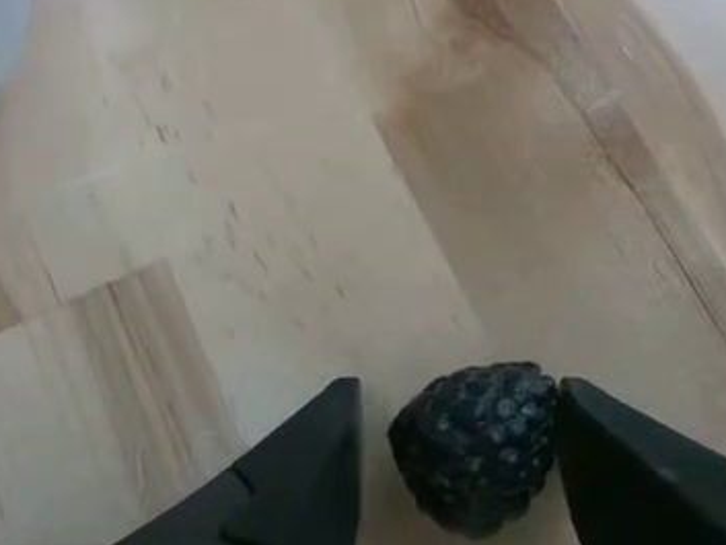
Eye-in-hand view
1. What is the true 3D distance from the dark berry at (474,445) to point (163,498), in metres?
0.052
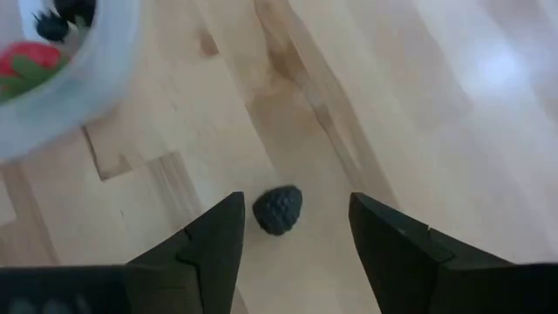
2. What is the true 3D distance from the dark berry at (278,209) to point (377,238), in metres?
0.064
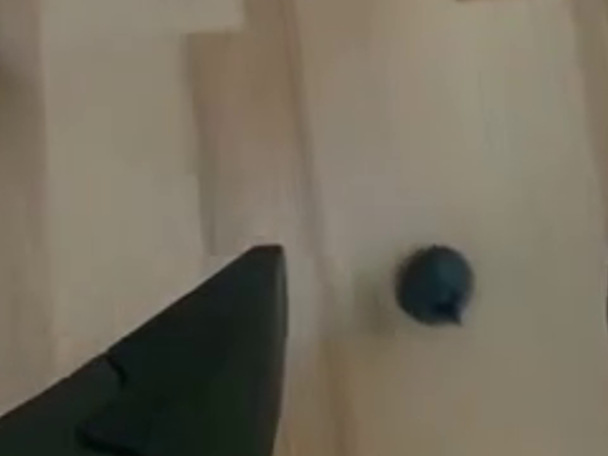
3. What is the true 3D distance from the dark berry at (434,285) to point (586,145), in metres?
0.043
